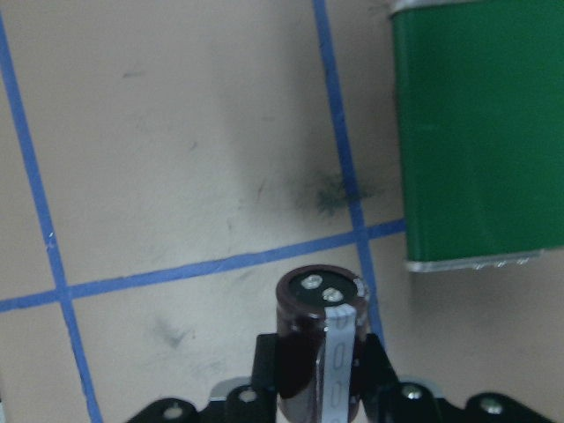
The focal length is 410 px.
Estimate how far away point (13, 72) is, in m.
0.311
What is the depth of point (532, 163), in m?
0.248
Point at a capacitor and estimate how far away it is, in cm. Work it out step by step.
Location: (322, 310)
Endpoints: (278, 343), (364, 343)
Apparent size = 364 - 278 = 86 px
Actual size ≈ 2.9 cm
Distance from the camera = focal length × actual size / apparent size = 410 × 2.9 / 86 = 13.8 cm
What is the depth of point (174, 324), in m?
0.334
